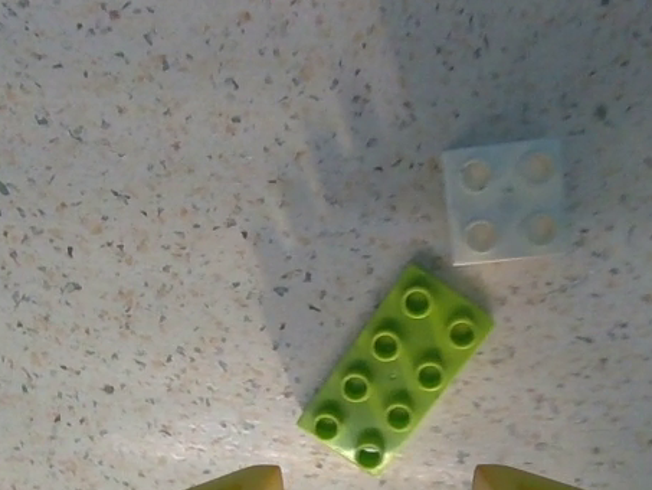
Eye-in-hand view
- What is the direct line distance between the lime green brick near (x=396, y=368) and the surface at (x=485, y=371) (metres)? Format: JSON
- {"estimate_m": 0.030}
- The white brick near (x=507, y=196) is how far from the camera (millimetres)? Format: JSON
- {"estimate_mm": 149}
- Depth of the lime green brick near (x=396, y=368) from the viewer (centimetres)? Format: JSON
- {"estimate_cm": 16.8}
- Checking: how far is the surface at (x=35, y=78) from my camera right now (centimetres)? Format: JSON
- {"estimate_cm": 18.7}
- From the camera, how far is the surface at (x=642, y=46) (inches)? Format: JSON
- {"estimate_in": 6.2}
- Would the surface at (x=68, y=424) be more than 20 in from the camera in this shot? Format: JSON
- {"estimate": false}
